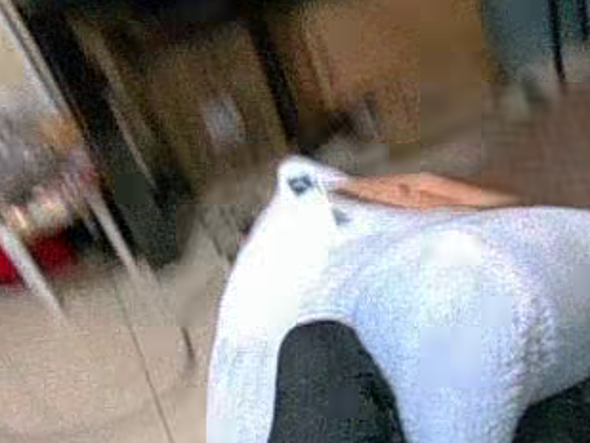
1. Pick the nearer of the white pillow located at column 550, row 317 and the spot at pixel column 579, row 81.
The white pillow located at column 550, row 317, by the look of it.
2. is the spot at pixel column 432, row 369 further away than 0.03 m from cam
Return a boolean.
True
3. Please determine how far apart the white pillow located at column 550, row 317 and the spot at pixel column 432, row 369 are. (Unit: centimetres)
About 1.1 cm.
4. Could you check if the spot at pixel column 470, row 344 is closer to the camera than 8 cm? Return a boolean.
True
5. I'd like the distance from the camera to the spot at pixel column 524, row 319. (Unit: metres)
Looks like 0.065 m.
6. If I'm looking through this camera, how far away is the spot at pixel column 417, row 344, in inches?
The camera is 2.8 in from the spot at pixel column 417, row 344.
